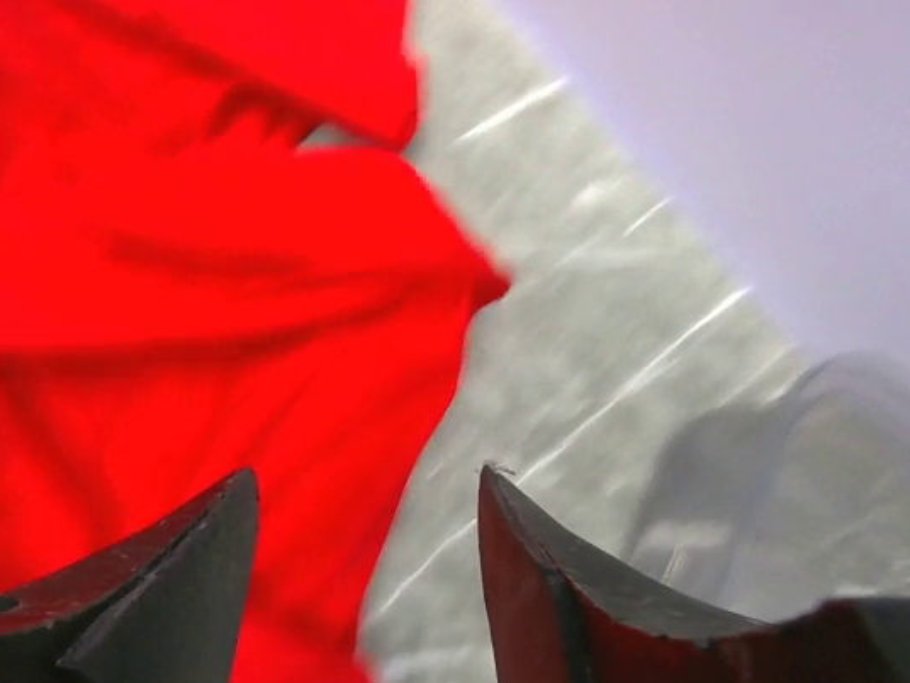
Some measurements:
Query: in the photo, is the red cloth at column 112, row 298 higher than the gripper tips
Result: Yes.
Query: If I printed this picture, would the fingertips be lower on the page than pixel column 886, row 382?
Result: Yes.
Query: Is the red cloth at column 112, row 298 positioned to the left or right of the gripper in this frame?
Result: Left, that's it.
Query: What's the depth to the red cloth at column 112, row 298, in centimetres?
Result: About 23.6 centimetres from the camera.
